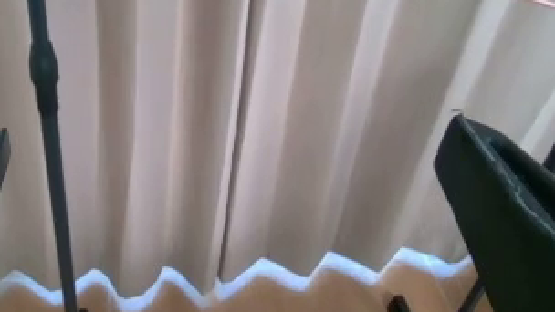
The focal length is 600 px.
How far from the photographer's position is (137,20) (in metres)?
1.019

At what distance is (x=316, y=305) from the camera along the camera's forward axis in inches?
61.47

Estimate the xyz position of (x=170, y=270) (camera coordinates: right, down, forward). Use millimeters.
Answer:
(-279, 296, 1534)

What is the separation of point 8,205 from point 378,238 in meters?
0.903

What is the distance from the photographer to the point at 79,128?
1163 millimetres

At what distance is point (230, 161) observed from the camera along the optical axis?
4.002 feet

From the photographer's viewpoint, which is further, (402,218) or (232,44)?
(402,218)

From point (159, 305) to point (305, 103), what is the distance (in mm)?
644

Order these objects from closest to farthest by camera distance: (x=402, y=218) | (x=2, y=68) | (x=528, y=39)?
(x=2, y=68) < (x=528, y=39) < (x=402, y=218)

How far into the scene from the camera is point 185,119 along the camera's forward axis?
1202mm

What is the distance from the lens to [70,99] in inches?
43.74

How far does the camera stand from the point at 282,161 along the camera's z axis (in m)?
1.352

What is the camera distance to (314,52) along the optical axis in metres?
1.161

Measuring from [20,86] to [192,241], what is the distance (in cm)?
55.7

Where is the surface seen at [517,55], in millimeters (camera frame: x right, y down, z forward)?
(460, -197, 1272)

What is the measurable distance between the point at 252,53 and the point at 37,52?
1.559 feet

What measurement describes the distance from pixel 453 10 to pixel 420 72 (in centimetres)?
14.1

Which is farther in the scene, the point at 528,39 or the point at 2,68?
the point at 528,39

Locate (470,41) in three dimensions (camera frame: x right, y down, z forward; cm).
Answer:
(34.9, -21.4, 119.3)

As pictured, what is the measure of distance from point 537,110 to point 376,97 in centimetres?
34.7

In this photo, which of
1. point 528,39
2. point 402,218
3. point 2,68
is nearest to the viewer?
point 2,68

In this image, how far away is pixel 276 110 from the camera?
1.230 m

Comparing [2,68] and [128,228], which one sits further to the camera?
[128,228]
